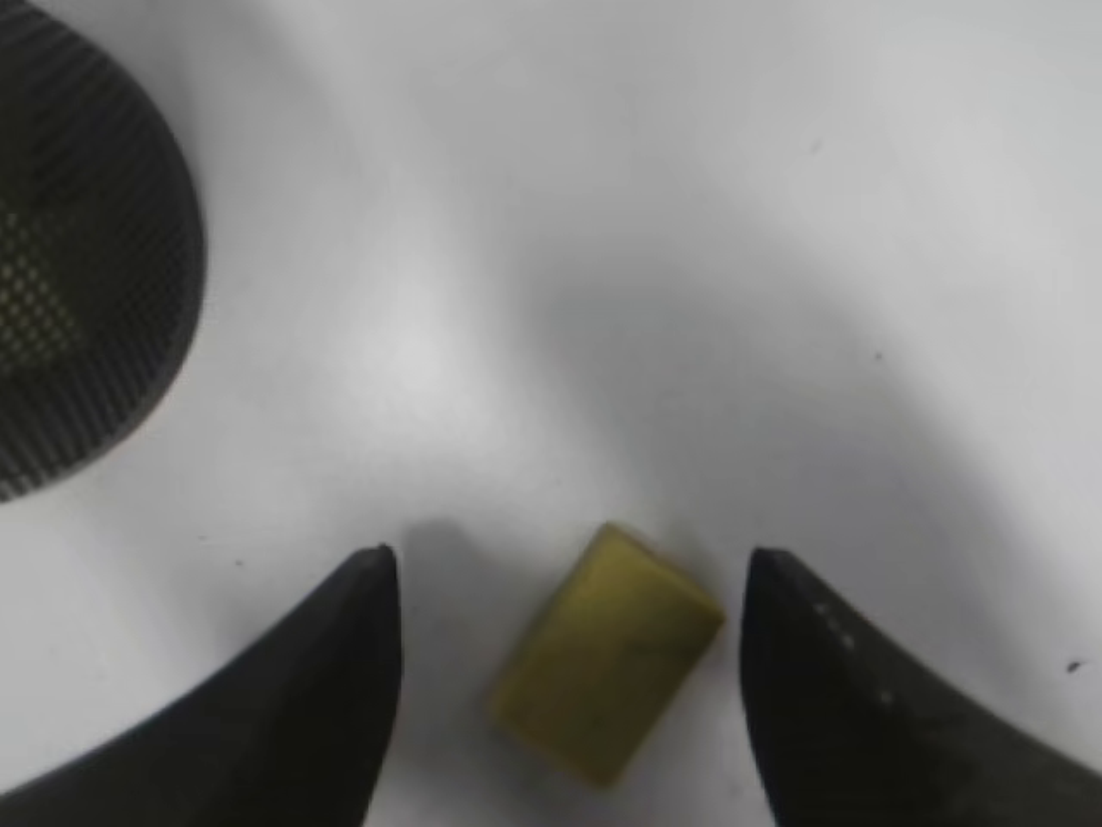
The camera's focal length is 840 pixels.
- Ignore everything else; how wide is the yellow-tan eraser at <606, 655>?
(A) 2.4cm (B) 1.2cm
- (A) 2.4cm
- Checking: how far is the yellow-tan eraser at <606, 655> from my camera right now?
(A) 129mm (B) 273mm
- (A) 129mm
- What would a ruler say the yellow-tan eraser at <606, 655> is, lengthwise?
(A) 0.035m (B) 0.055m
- (A) 0.035m
